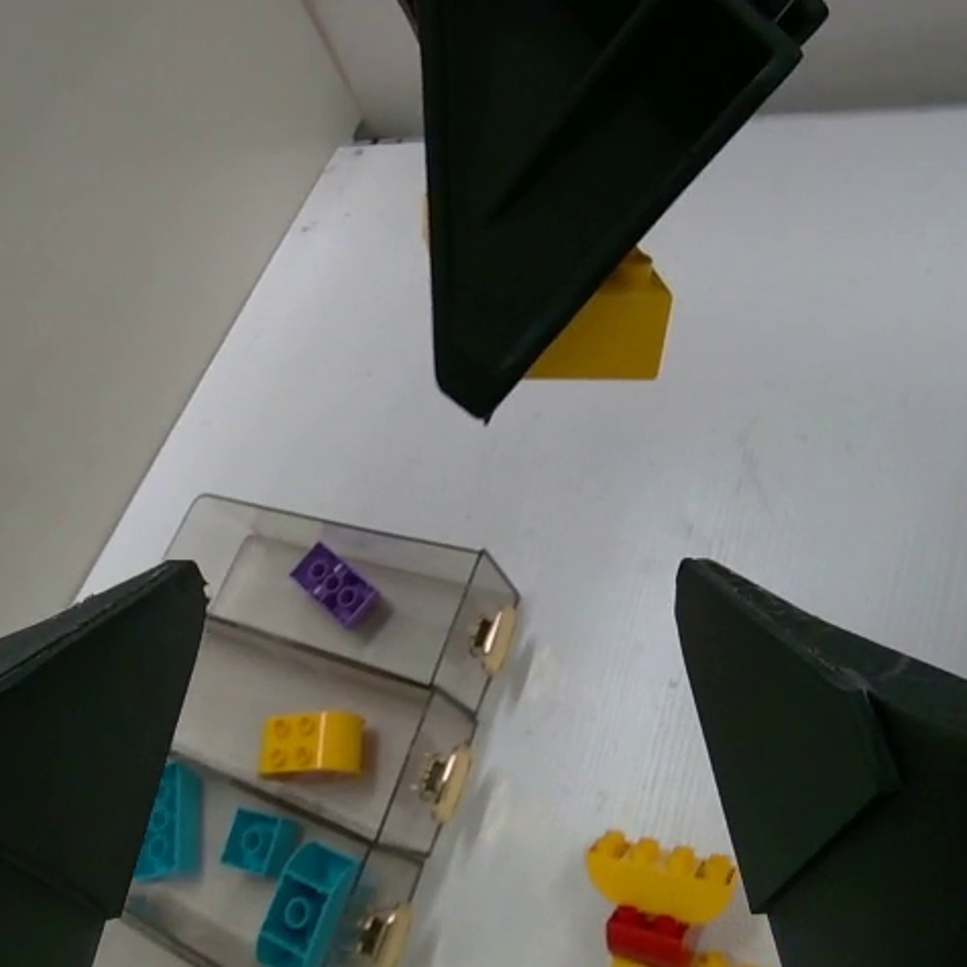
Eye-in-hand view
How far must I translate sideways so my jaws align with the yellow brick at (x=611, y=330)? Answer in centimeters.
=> right by 3.6 cm
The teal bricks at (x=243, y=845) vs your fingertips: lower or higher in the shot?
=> lower
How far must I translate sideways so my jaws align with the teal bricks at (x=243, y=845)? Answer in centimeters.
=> left by 11.7 cm
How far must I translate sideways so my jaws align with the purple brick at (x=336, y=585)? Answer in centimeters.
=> left by 7.6 cm
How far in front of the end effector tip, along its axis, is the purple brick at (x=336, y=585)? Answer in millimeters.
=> roughly 197 mm
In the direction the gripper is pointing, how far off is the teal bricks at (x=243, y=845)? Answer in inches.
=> roughly 1.7 in
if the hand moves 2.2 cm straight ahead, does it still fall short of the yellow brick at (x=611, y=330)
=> yes
